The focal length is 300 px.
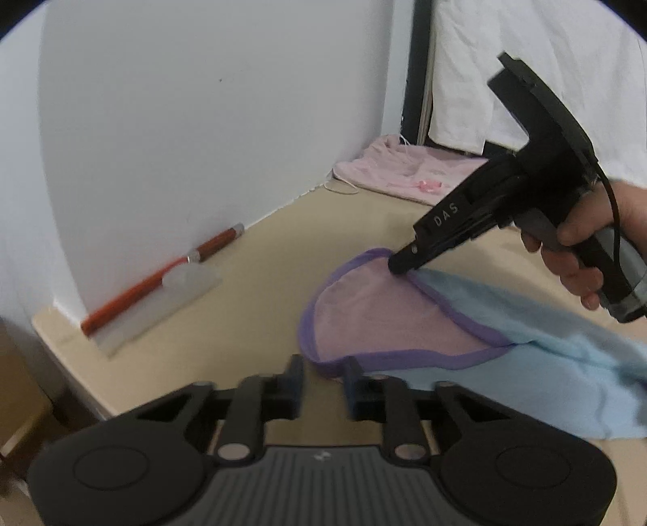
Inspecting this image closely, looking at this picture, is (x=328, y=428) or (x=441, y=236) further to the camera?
(x=441, y=236)

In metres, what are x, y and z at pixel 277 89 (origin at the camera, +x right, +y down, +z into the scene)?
(-0.053, -0.235, 0.287)

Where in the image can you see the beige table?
(259,283)

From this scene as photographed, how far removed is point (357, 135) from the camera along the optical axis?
0.610 m

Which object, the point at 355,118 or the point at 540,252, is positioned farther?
the point at 355,118

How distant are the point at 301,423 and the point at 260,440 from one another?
9.8 centimetres

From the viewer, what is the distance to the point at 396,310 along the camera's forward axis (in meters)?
0.221

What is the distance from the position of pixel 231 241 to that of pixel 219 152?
0.097m

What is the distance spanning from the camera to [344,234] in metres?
0.347

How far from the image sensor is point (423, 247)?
20.6 centimetres

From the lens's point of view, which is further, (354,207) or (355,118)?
(355,118)

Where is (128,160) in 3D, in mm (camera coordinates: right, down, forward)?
(-135, -92, 162)

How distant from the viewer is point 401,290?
0.824ft

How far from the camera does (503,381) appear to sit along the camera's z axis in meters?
0.162

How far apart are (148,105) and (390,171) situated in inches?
19.24

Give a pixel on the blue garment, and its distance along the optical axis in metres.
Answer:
[538, 324], 0.189 metres

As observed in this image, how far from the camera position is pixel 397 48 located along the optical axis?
0.644 metres

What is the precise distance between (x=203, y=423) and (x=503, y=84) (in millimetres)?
230

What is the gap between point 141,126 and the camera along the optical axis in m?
0.159
